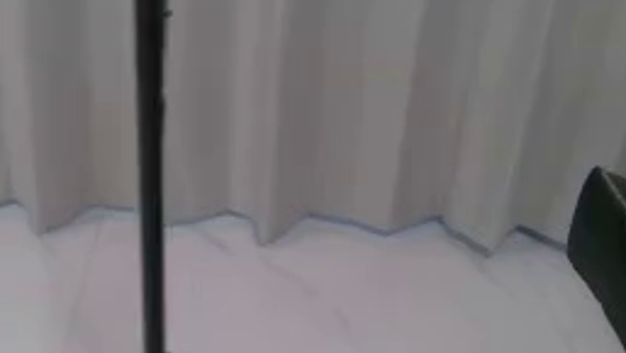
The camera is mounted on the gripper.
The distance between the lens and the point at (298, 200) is 1.51 m.
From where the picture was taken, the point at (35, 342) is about 1.17 m away.
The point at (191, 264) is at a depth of 1.40 m.
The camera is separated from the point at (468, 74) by 1.45 m.
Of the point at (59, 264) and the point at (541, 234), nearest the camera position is the point at (59, 264).
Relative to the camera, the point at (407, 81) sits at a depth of 1.40 m.
